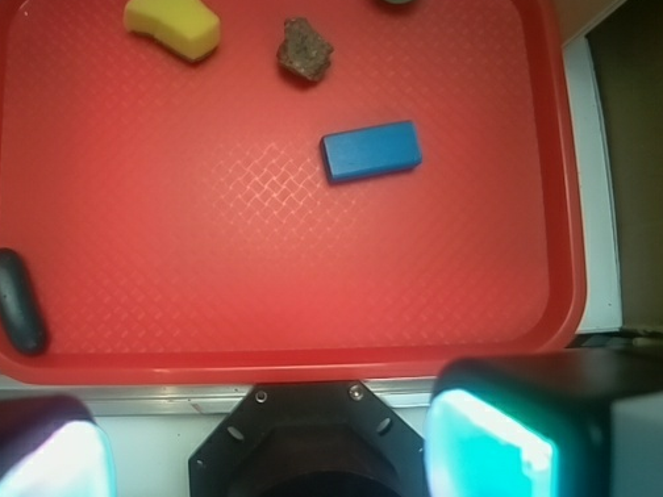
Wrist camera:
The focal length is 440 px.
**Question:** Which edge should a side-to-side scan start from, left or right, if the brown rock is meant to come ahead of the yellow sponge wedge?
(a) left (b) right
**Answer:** (b) right

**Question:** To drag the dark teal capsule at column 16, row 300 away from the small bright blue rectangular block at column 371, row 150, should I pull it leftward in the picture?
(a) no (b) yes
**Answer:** (b) yes

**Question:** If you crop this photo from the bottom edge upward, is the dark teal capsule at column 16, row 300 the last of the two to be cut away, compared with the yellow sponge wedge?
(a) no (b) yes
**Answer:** (a) no

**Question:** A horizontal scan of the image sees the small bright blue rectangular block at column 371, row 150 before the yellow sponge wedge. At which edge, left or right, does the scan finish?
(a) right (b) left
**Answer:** (b) left

